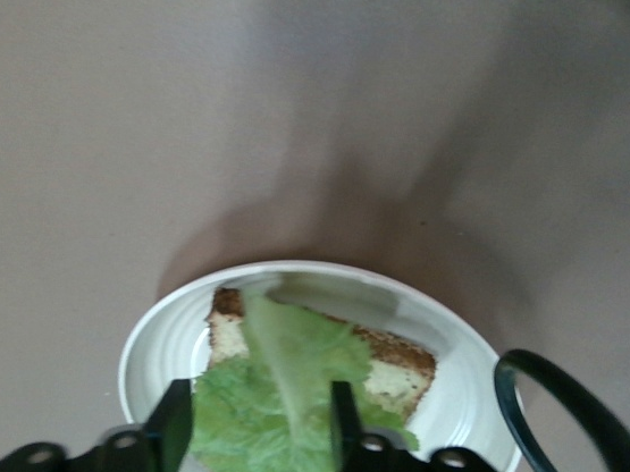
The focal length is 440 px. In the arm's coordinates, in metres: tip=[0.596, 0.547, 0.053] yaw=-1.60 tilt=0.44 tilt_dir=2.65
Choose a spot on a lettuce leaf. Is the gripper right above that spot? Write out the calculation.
Lettuce leaf: pixel (262, 404)
Going straight down, the gripper lands at: (276, 362)
Offset right in the image ≈ -0.005 m
Offset up in the image ≈ -0.020 m
Image right, in the arm's axes = (cos(yaw), sin(yaw)) = (cos(-1.60), sin(-1.60)) = (-0.029, -1.000)
Image up, in the arm's axes = (-sin(yaw), cos(yaw)) = (1.000, -0.029)
Move = offset right * image right + offset up * image up = -0.005 * (-0.029, -1.000) + (-0.020) * (1.000, -0.029) = (-0.020, 0.006) m
Goal = tip + move = (0.596, 0.547) + (-0.020, 0.006) = (0.576, 0.553) m
Length of the move = sqrt((-0.020)^2 + 0.006^2) = 0.021 m
Lined up (within 0.02 m)? 0.021 >= 0.02, so no
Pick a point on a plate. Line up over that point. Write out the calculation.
Plate: pixel (167, 345)
Going straight down, the gripper lands at: (276, 362)
Offset right in the image ≈ -0.060 m
Offset up in the image ≈ -0.019 m (as if seen from straight overhead; perspective puts the point's pixel above the landing spot)
Image right, in the arm's axes = (cos(yaw), sin(yaw)) = (cos(-1.60), sin(-1.60)) = (-0.029, -1.000)
Image up, in the arm's axes = (-sin(yaw), cos(yaw)) = (1.000, -0.029)
Move = offset right * image right + offset up * image up = -0.060 * (-0.029, -1.000) + (-0.019) * (1.000, -0.029) = (-0.017, 0.061) m
Goal = tip + move = (0.596, 0.547) + (-0.017, 0.061) = (0.579, 0.608) m
Length of the move = sqrt((-0.017)^2 + 0.061^2) = 0.063 m
Lined up before moving (within 0.02 m)? 0.063 >= 0.02, so no
